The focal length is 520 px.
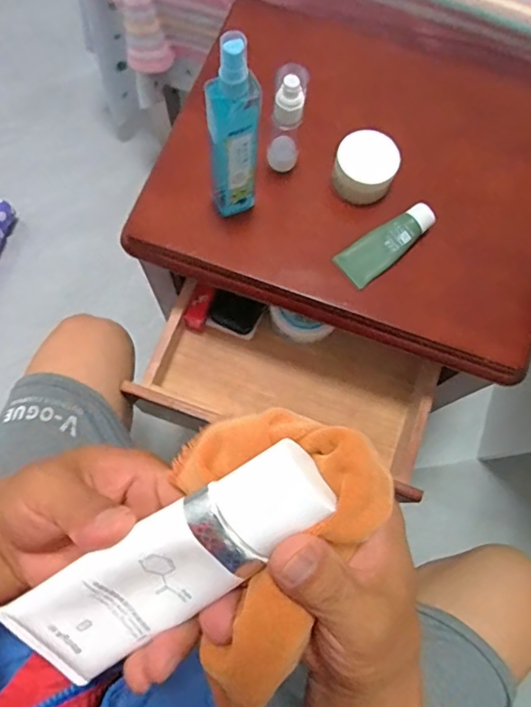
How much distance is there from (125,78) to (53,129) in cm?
23.5

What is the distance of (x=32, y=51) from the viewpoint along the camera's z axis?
1.232 meters

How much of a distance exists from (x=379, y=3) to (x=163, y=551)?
0.746 metres

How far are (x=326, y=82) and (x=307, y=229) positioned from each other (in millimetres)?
181

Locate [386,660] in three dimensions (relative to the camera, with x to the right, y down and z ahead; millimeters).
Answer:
(56, 141, 238)

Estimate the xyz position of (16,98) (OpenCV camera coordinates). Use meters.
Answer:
(-0.565, -0.581, 1.175)

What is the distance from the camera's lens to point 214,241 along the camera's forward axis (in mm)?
577

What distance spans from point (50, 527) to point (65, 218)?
0.996 m

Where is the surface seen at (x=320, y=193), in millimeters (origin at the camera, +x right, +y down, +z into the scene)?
(62, -183, 588)

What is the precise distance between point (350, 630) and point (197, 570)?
0.072 meters

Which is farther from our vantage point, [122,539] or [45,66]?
[45,66]

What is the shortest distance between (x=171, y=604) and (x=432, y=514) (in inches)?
35.94

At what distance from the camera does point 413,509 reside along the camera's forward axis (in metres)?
1.060

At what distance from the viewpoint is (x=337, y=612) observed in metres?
0.221

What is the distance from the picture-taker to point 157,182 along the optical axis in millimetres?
581

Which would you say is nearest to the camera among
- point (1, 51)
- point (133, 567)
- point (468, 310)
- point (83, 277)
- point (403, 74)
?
point (133, 567)

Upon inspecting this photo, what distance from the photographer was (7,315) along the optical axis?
1.082 metres

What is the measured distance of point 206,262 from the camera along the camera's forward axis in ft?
1.827

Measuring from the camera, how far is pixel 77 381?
56.3 cm

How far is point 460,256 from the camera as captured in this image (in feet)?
1.850

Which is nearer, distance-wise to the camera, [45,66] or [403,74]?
[403,74]

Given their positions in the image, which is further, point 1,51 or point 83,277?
point 1,51

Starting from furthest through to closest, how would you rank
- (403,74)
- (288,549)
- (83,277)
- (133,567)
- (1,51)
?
(1,51), (83,277), (403,74), (133,567), (288,549)
